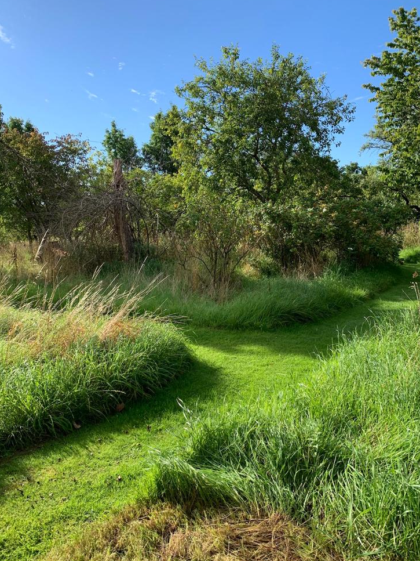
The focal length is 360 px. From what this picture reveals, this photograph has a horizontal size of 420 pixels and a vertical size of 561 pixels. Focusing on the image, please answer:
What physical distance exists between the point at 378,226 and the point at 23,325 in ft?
30.1

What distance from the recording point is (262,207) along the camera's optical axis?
32.0ft

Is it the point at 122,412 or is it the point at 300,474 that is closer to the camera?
the point at 300,474

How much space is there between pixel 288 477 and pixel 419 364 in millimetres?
1704

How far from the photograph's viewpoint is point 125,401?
3.74 meters

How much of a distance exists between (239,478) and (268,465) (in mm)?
215

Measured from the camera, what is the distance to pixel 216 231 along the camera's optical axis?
7659 mm

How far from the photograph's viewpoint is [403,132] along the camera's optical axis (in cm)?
1453

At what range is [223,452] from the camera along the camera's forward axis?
2.47 m

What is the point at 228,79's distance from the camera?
1152 centimetres

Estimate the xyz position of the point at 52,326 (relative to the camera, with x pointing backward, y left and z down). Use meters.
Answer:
(-4.22, 1.86, 0.55)

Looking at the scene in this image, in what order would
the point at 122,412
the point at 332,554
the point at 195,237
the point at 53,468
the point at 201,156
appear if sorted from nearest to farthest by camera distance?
the point at 332,554 < the point at 53,468 < the point at 122,412 < the point at 195,237 < the point at 201,156

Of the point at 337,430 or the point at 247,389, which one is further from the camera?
the point at 247,389

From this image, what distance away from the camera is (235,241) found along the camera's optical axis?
7795 millimetres

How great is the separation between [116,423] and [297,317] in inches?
156

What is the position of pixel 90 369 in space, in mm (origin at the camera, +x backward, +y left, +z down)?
(-3634, 1219, 900)

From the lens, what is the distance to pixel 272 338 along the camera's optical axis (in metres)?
5.61

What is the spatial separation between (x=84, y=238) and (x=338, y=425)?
8.34 meters

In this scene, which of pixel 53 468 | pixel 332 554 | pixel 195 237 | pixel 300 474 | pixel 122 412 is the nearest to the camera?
pixel 332 554

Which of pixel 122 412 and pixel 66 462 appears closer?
pixel 66 462

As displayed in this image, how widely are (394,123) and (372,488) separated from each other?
1760cm

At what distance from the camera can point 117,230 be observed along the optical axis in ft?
31.5

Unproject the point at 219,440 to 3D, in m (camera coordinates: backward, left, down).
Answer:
(-2.56, -0.07, 1.14)
